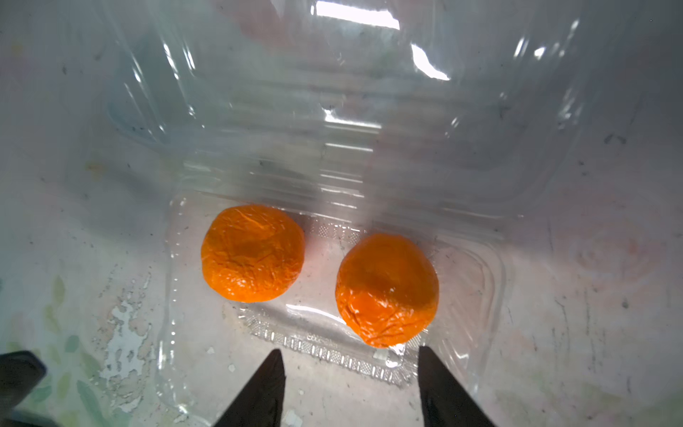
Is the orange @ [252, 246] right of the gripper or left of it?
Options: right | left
left
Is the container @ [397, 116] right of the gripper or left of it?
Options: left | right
right
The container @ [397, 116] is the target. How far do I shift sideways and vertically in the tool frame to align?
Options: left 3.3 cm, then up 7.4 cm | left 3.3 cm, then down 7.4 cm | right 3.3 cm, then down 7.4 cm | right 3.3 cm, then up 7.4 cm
right 3.3 cm, then up 7.4 cm
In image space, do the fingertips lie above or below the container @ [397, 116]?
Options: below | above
below
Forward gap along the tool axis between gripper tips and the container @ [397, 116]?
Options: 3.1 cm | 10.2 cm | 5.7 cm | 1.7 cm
10.2 cm
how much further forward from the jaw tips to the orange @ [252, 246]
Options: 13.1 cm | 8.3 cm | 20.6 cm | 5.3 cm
5.3 cm
